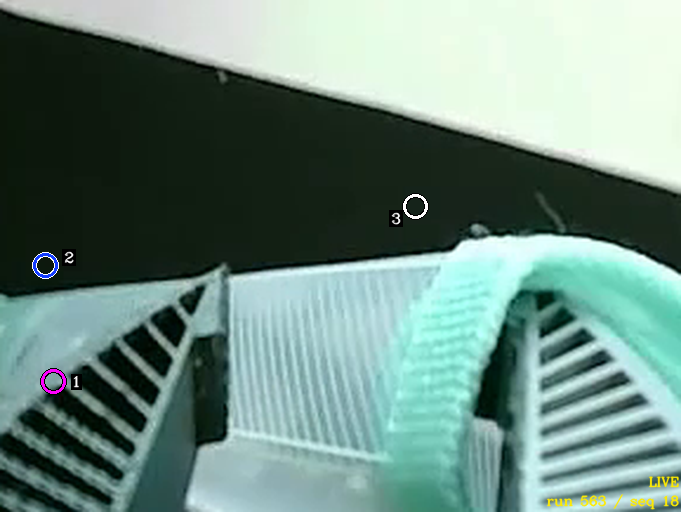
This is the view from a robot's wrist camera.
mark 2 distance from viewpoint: 382 mm.
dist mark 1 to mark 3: 346 mm.
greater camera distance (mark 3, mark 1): Mark 3.
